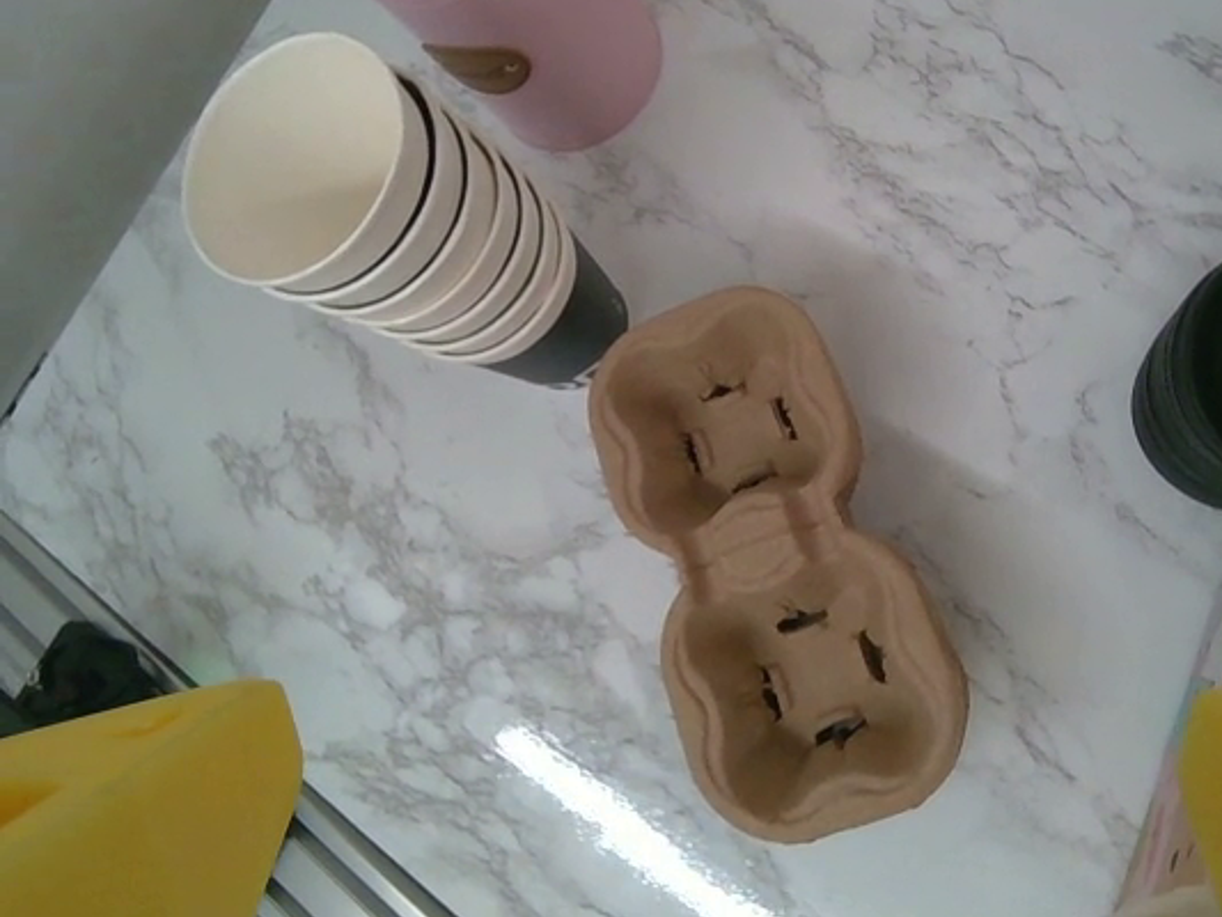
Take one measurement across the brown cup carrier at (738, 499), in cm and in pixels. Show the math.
Physical size ≈ 21.1 cm
Endpoints: (665, 316), (868, 822)
Size in pixels = √((868 - 665)² + (822 - 316)²) = 545 px
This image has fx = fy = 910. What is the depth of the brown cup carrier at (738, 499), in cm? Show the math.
Depth = focal length × physical size / size in pixels = 910 × 21.1 / 545 = 35.2 cm
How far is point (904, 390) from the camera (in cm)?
43.0
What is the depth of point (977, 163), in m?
0.448
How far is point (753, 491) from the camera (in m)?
0.368
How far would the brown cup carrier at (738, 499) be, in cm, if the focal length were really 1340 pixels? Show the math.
Depth = focal length × physical size / size in pixels = 1340 × 21.1 / 545 = 51.9 cm
